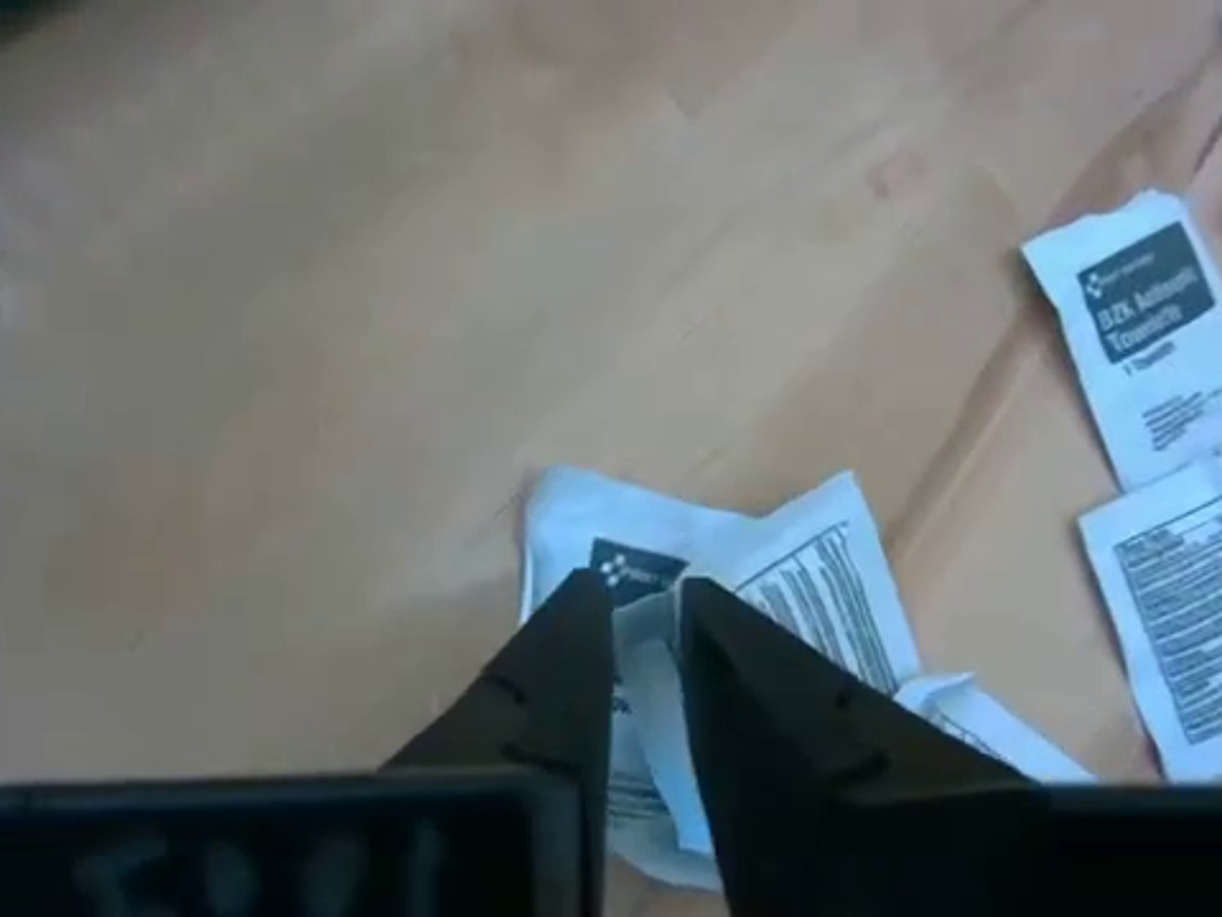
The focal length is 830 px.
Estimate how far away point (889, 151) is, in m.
0.157
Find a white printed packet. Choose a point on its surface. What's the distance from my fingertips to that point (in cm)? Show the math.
Where the fingertips would meet: pixel (656, 609), depth ≈ 11.0 cm
White printed packet: pixel (1123, 268), depth ≈ 17.0 cm
Ahead = object depth - fingertip depth = 17.0 - 11.0 = 6.0 cm
Right of the fingertips ≈ 10.3 cm
Down from the fingertips ≈ -6.0 cm
Total distance = √(ahead² + right² + down²) = √(6.0² + 10.3² + (-6.0)²) = 13.3 cm
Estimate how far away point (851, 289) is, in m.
0.149
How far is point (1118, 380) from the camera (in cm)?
16.6
